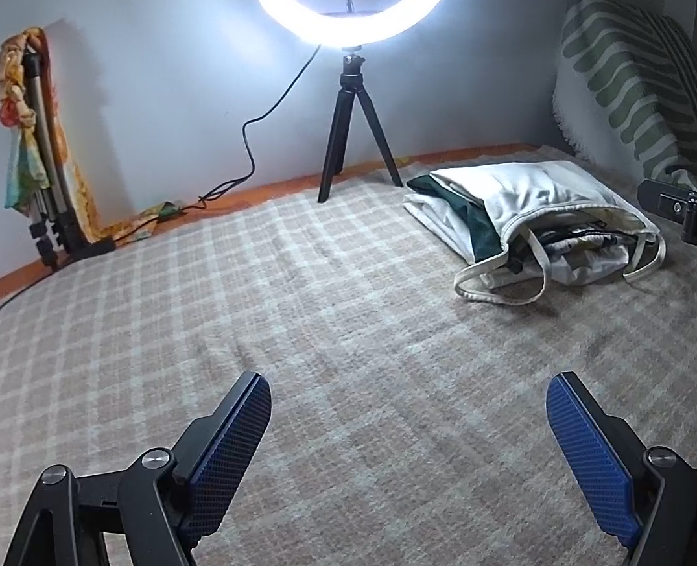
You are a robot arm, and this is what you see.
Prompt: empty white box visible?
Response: No.

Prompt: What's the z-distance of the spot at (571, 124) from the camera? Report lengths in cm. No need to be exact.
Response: Roughly 68 cm.

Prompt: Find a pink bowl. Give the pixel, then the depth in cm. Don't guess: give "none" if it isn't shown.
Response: none

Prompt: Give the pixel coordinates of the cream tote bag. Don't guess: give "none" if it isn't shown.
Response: (537, 214)

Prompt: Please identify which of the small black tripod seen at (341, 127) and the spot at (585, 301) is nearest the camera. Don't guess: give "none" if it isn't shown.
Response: The spot at (585, 301).

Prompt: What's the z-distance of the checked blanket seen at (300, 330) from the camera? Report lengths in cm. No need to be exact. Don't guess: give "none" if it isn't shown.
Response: Roughly 33 cm.

